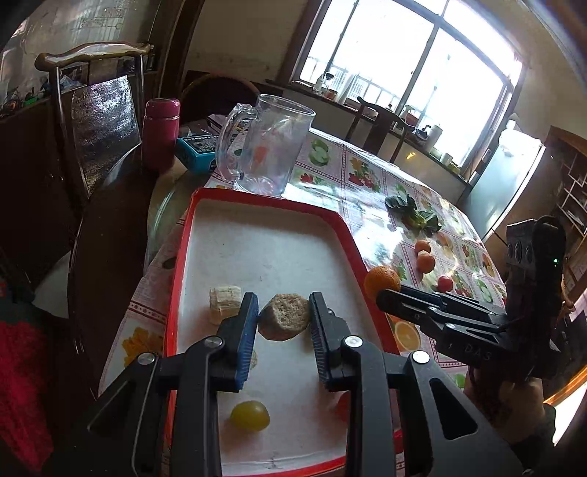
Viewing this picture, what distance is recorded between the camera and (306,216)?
1.051 feet

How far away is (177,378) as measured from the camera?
0.063 m

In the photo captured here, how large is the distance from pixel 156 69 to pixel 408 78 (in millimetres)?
1805

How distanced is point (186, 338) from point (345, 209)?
0.343 metres

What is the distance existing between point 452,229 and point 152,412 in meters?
0.727

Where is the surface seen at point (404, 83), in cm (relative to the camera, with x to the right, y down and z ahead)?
(95.7, -123.6, 125.7)

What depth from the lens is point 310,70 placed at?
138.6 cm

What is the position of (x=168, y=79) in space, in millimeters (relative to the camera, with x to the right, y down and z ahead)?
(-833, -1179, 1182)

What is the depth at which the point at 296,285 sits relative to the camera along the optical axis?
24.4 centimetres

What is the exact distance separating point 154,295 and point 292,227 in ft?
0.641

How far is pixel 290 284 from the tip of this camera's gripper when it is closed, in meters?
0.113

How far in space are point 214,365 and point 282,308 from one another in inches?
1.90

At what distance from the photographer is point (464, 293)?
1.179 feet

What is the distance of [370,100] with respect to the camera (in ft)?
4.856

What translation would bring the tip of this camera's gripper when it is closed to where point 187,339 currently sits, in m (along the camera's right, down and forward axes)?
(-0.078, 0.048, 0.033)

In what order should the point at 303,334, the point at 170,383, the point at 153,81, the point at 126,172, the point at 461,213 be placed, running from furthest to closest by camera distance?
1. the point at 153,81
2. the point at 461,213
3. the point at 126,172
4. the point at 303,334
5. the point at 170,383

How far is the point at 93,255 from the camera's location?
208mm

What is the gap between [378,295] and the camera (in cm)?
16.7

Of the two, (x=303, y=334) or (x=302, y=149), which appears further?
(x=302, y=149)

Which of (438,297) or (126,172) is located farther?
(126,172)

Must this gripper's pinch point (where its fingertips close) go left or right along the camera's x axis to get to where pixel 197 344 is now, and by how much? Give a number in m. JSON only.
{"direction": "left", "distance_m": 0.032}

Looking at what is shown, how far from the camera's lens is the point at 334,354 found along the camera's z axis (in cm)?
7.4

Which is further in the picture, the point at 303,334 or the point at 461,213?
the point at 461,213

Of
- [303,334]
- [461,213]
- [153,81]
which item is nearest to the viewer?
[303,334]

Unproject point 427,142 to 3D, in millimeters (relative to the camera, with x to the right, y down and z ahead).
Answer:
(1180, -790, 1423)

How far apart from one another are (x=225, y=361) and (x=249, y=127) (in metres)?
0.277

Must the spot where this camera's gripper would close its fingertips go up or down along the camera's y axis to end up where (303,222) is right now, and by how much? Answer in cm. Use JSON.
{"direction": "up", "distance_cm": 6.0}
